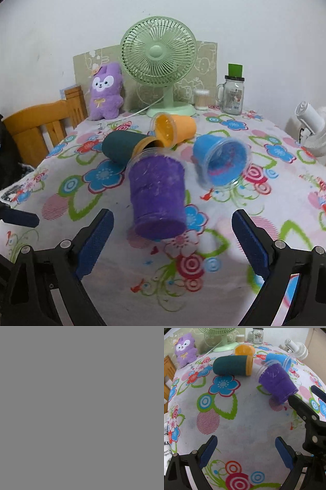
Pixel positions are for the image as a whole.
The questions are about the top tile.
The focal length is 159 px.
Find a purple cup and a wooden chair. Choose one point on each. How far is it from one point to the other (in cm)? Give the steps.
Purple cup: pixel (157, 192), depth: about 14.6 cm
Wooden chair: pixel (40, 115), depth: about 52.9 cm
Difference across the image: about 66.8 cm
Depth difference = 52.9 - 14.6 = 38.3 cm
Straight-line distance = sqrt(difference across the image^2 + depth difference^2) = sqrt(66.8^2 + 38.3^2) = 77.0 cm
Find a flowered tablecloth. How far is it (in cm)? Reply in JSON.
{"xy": [290, 210], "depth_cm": 17.7}
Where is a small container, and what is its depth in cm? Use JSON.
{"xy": [201, 99], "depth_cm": 55.1}
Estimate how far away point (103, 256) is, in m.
0.143
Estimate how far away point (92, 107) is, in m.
0.509
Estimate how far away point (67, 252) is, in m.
0.060
